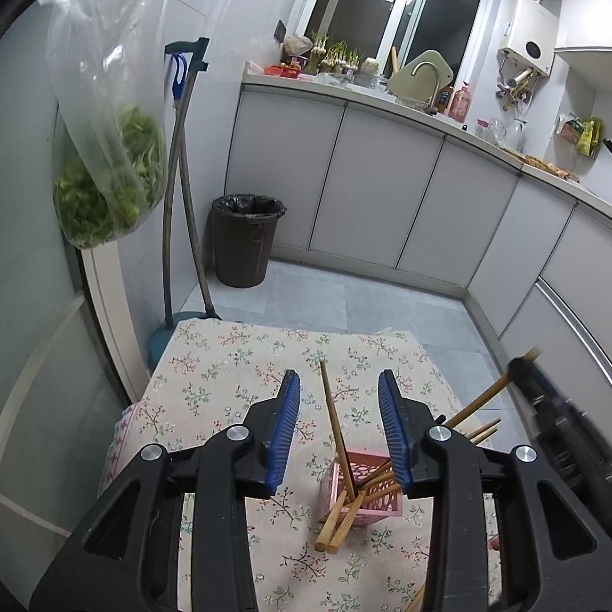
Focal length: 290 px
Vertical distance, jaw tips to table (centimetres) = 29
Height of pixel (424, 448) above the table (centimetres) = 32
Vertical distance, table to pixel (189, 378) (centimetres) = 0
